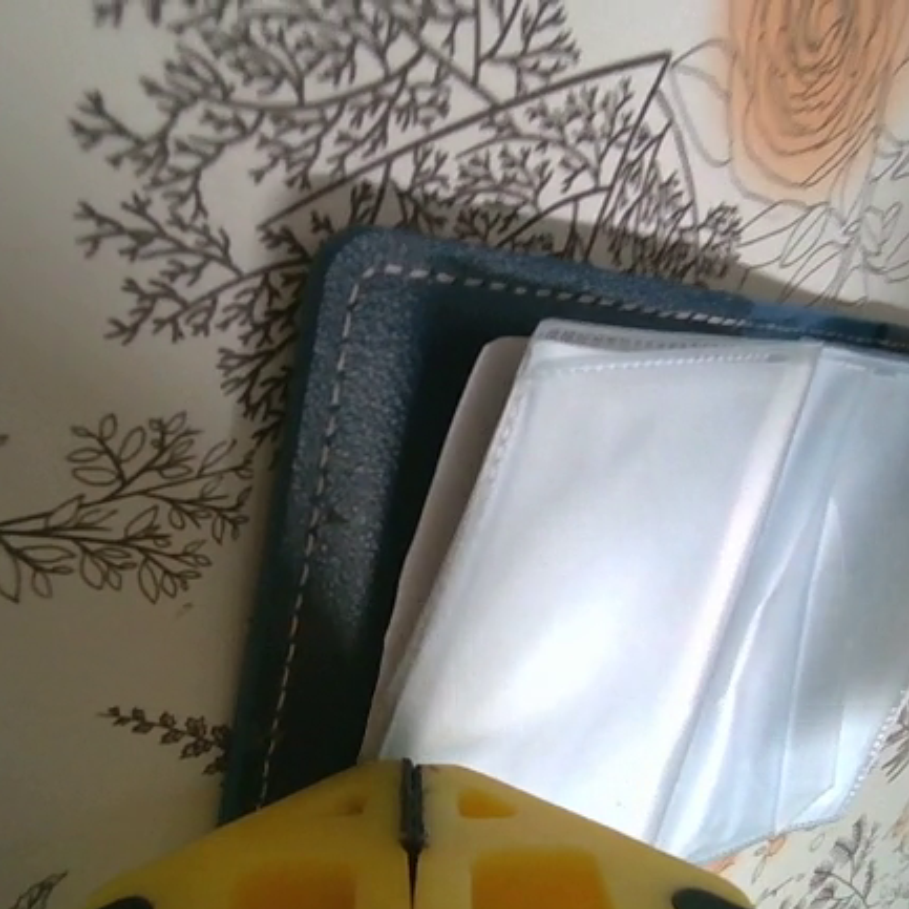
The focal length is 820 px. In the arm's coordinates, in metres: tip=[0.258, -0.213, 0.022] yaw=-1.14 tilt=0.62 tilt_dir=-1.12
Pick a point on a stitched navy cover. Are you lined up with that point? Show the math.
Stitched navy cover: at (399, 313)
Where the gripper would land if lowered vertically: (366, 758)
Offset right in the picture ≈ 0.000 m
Offset up in the picture ≈ 0.056 m
Picture right, in the arm's axes = (cos(yaw), sin(yaw)) = (cos(-1.14), sin(-1.14)) = (0.418, -0.909)
Picture up, in the arm's axes = (-sin(yaw), cos(yaw)) = (0.909, 0.418)
Move = offset right × picture right + offset up × picture up = 0.000 × (0.418, -0.909) + 0.056 × (0.909, 0.418) = (0.051, 0.023) m
Goal = tip + move = (0.258, -0.213) + (0.051, 0.023) = (0.309, -0.190) m
Length of the move = √(0.051² + 0.023²) = 0.056 m
Lined up (within 0.02 m)? 0.056 ≥ 0.02, so no
